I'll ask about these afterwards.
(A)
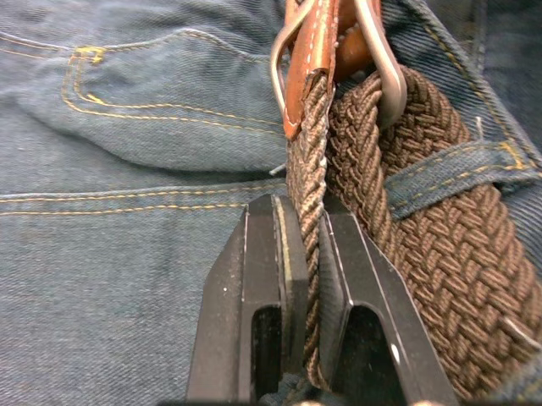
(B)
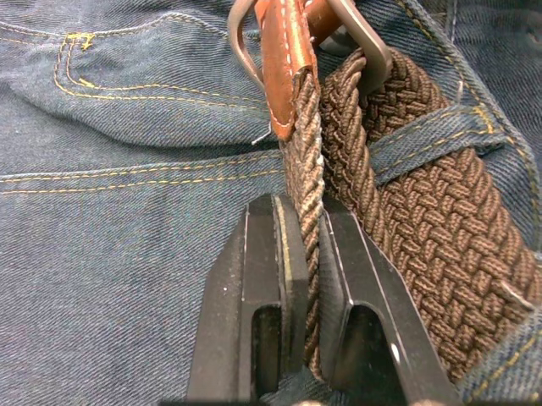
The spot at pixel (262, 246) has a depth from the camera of 6.7 cm.
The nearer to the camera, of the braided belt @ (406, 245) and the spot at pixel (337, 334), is the spot at pixel (337, 334).
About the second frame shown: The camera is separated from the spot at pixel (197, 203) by 12.2 cm.
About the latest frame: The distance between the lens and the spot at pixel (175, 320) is 10.8 cm.
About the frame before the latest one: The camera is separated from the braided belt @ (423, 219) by 8.8 cm.
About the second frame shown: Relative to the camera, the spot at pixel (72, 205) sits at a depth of 13.6 cm.
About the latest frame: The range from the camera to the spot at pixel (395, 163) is 9.0 cm.
